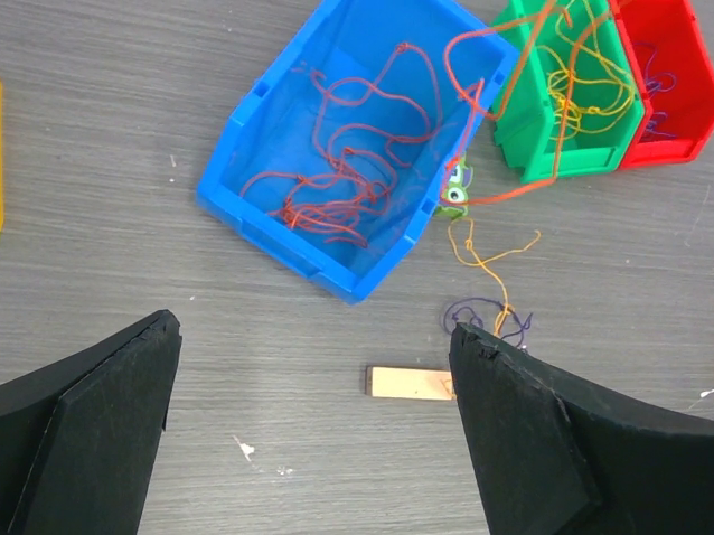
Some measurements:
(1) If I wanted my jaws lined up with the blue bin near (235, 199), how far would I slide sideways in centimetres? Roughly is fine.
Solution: Close to 6 cm to the left.
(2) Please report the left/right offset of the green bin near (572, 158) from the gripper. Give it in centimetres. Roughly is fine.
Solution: I'd say 25 cm to the right.
